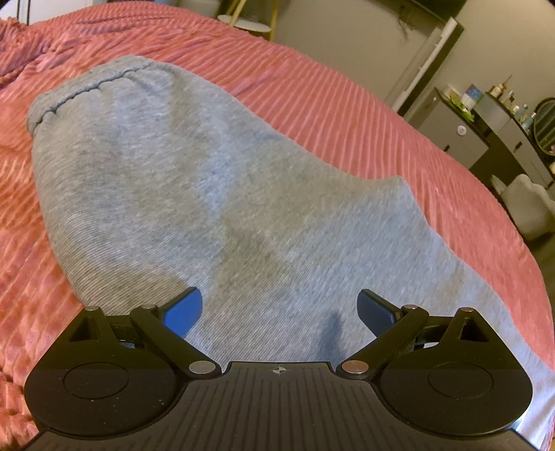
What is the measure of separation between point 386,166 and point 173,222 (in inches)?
11.90

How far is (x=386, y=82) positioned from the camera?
5.235 feet

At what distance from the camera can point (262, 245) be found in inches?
7.90

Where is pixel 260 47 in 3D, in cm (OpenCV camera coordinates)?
(-4.6, -40.1, 46.0)

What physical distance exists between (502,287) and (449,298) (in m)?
0.203

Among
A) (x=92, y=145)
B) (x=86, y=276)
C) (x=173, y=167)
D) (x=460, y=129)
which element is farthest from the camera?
(x=460, y=129)

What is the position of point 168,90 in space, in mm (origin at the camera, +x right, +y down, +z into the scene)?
(-121, -151, 229)

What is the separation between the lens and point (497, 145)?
3.737 ft

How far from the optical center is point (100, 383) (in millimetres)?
45

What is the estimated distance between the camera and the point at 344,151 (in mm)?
337

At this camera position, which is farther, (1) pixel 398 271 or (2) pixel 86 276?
(1) pixel 398 271

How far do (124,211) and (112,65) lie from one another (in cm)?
20.1

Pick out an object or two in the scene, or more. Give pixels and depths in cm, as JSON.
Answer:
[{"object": "grey pants", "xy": [194, 194], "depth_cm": 20.2}, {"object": "ribbed pink blanket", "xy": [347, 115], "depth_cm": 40.2}, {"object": "dresser", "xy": [465, 135], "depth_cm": 119.8}]

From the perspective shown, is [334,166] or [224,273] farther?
[334,166]

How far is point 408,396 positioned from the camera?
0.047 meters

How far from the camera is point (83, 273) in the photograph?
0.392 ft

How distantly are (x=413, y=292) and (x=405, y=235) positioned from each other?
59 millimetres

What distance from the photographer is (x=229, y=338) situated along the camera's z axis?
15.9 cm
